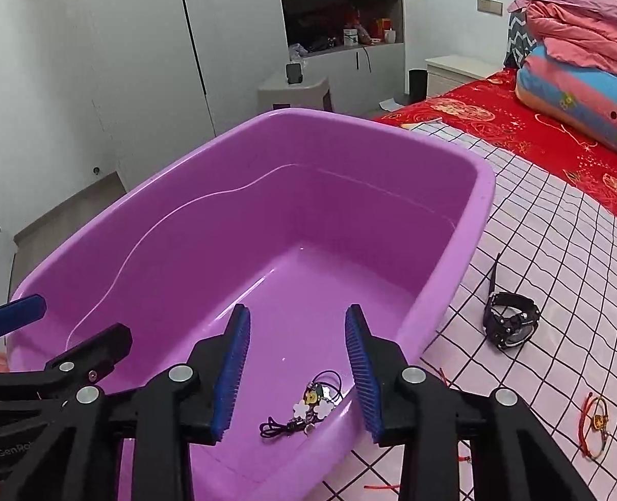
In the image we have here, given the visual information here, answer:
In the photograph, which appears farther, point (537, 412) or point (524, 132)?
point (524, 132)

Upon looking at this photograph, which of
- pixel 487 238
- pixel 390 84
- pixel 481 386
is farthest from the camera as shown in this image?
pixel 390 84

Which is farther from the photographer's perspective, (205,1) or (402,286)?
(205,1)

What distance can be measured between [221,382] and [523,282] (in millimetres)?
408

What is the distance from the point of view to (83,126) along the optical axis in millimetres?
1380

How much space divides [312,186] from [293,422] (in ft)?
0.83

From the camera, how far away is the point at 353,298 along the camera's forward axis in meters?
0.36

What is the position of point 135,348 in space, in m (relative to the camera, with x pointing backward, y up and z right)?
(-0.281, -0.104, -0.180)

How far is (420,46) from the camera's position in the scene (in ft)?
5.81

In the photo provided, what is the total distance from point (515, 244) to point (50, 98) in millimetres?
2086

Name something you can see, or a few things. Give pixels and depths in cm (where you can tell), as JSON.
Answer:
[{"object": "bed", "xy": [576, 263]}, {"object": "flower-charm cord", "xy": [306, 408]}, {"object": "purple tub", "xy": [473, 221], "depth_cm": 16.9}, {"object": "black watch", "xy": [510, 319], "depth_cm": 27.7}]

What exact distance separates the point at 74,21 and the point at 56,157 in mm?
948

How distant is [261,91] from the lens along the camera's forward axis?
3.903 ft

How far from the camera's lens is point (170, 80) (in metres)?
1.14

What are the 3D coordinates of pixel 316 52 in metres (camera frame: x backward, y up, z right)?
(-1.574, 1.156, 0.055)

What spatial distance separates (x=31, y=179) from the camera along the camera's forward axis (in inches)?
51.63

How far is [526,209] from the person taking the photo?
443 millimetres

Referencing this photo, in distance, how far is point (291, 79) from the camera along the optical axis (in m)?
1.20
